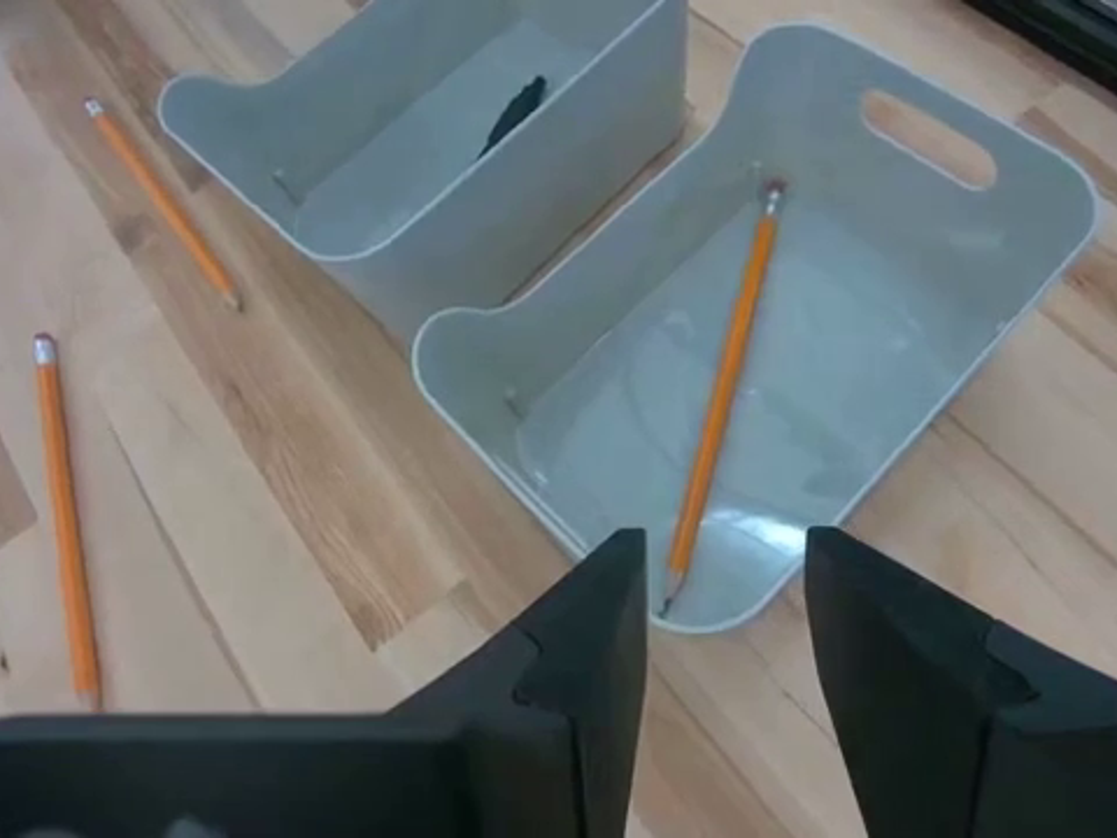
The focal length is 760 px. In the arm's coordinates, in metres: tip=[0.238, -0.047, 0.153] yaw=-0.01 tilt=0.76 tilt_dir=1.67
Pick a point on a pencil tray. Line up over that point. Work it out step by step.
Pencil tray: at (343, 143)
Spot straight below the gripper: (735, 665)
Gap right in the image ≈ -0.182 m
Gap up in the image ≈ 0.245 m
Image right, in the arm's axes = (cos(yaw), sin(yaw)) = (cos(-0.01), sin(-0.01)) = (1.000, -0.010)
Image up, in the arm's axes = (-sin(yaw), cos(yaw)) = (0.010, 1.000)
Move = gap right × image right + gap up × image up = -0.182 × (1.000, -0.010) + 0.245 × (0.010, 1.000) = (-0.180, 0.247) m
New position = tip + move = (0.238, -0.047) + (-0.180, 0.247) = (0.058, 0.200) m
Distance to move = √((-0.180)² + 0.247²) = 0.306 m
Lined up to begin with (within 0.02 m)? 0.306 ≥ 0.02, so no
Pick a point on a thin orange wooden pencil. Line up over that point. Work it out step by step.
Thin orange wooden pencil: at (43, 348)
Spot straight below the gripper: (735, 665)
Gap right in the image ≈ -0.317 m
Gap up in the image ≈ 0.144 m
Image right, in the arm's axes = (cos(yaw), sin(yaw)) = (cos(-0.01), sin(-0.01)) = (1.000, -0.010)
Image up, in the arm's axes = (-sin(yaw), cos(yaw)) = (0.010, 1.000)
Move = gap right × image right + gap up × image up = -0.317 × (1.000, -0.010) + 0.144 × (0.010, 1.000) = (-0.316, 0.147) m
New position = tip + move = (0.238, -0.047) + (-0.316, 0.147) = (-0.078, 0.100) m
Distance to move = √((-0.316)² + 0.147²) = 0.349 m
Lined up to begin with (within 0.02 m)? 0.349 ≥ 0.02, so no
